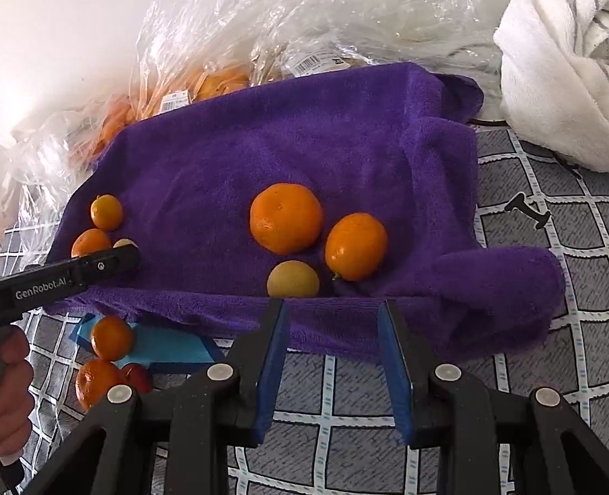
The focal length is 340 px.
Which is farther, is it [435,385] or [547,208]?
[547,208]

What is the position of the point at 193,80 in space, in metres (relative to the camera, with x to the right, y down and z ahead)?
(-0.135, -0.193, 0.347)

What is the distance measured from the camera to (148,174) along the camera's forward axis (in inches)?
12.60

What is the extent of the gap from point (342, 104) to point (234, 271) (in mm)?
163

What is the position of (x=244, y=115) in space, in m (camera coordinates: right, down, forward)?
(-0.058, -0.122, 0.296)

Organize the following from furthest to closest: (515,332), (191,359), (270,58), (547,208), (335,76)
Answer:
(270,58), (335,76), (191,359), (547,208), (515,332)

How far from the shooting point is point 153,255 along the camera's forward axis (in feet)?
0.815

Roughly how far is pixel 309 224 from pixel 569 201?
16.3 centimetres

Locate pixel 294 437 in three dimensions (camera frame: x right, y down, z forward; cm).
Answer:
(-0.7, 9.5, 15.0)

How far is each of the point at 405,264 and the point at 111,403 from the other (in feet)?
0.476

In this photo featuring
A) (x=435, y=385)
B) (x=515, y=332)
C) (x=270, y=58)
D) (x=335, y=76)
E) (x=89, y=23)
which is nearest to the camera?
(x=435, y=385)

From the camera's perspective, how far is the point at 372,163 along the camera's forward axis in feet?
0.750

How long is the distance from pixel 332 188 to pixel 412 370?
0.165 meters

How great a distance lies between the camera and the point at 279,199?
18.8cm

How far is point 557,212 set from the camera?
0.521 feet

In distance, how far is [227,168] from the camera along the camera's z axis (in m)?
0.279

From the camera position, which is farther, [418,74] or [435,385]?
[418,74]

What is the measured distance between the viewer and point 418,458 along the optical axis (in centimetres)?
12.4

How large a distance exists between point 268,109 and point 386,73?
110 millimetres

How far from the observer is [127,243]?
242mm

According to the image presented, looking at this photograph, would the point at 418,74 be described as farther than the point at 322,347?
Yes

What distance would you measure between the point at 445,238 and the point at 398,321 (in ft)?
0.225

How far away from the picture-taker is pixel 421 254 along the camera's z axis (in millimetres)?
155
